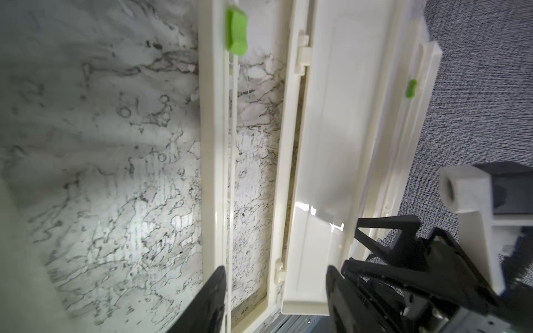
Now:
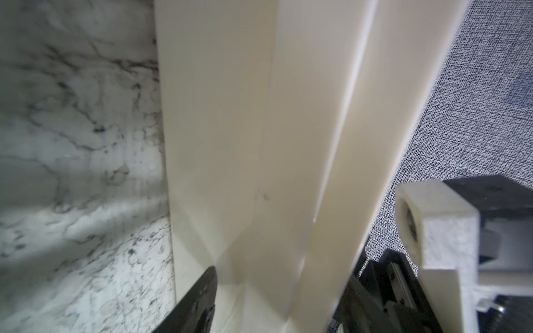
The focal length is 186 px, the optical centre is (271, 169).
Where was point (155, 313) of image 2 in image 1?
[246, 261]
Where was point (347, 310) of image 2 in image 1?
on the gripper
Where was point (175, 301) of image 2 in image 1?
[254, 259]
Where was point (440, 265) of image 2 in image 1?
moved
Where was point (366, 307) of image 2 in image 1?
on the gripper
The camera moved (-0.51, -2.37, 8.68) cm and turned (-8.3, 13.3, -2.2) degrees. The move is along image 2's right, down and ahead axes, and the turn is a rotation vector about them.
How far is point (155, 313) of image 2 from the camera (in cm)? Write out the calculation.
In image 1: (246, 261)
Lens distortion: small, but non-square pixels can throw off triangulation
Depth ≈ 12.0 cm
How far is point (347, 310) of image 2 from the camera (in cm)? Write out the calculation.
In image 1: it moves with the camera, so can't triangulate
Depth ≈ 8.2 cm
